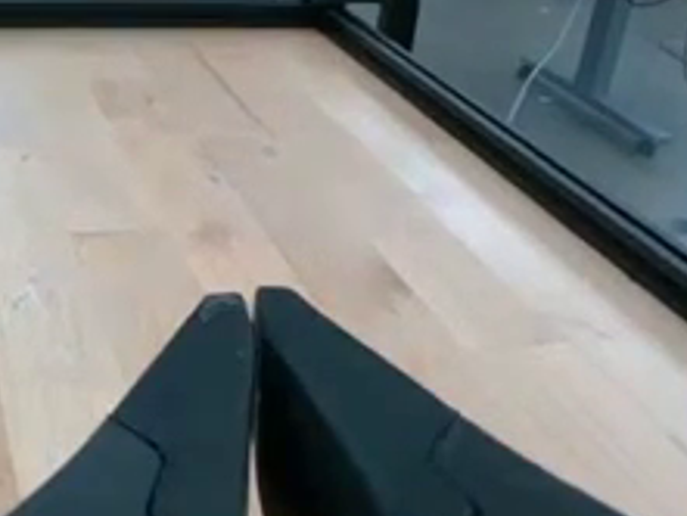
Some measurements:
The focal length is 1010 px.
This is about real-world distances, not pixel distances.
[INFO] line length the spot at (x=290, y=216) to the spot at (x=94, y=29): 318 mm
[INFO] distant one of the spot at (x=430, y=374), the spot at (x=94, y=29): The spot at (x=94, y=29)
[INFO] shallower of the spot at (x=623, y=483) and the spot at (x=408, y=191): The spot at (x=623, y=483)
